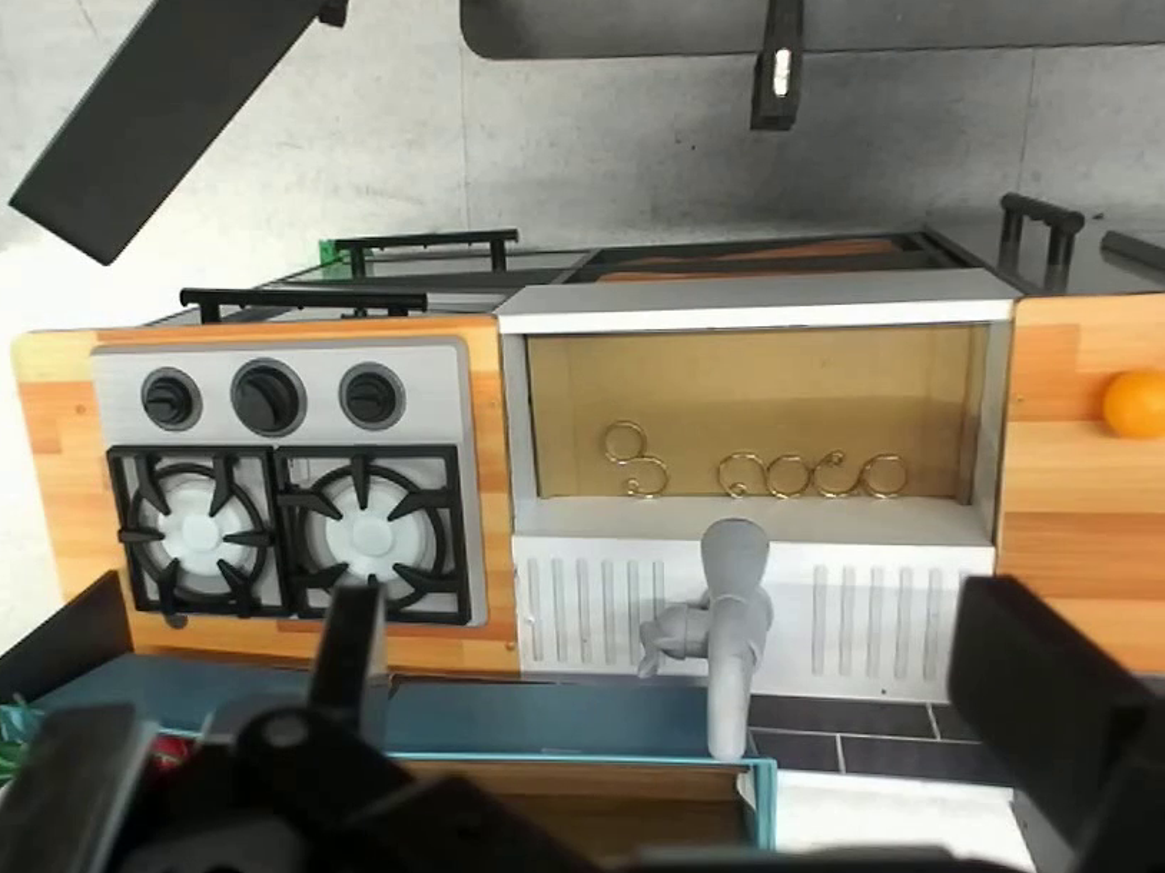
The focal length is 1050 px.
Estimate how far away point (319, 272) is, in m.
1.274
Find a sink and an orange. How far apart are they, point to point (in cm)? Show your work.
Sink: pixel (746, 354), depth ≈ 79.2 cm
Orange: pixel (1147, 402), depth ≈ 66.3 cm
Gap across the image ≈ 22.9 cm
Depth gap = 79.2 - 66.3 = 12.9 cm
Straight-line distance = sqrt(gap across the image^2 + depth gap^2) = sqrt(22.9^2 + 12.9^2) = 26.3 cm
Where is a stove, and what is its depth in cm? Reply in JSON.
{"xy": [284, 478], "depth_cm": 84.0}
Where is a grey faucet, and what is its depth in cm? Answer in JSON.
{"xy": [732, 621], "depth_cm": 72.7}
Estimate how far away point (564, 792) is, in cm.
78.8
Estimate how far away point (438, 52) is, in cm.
131.4
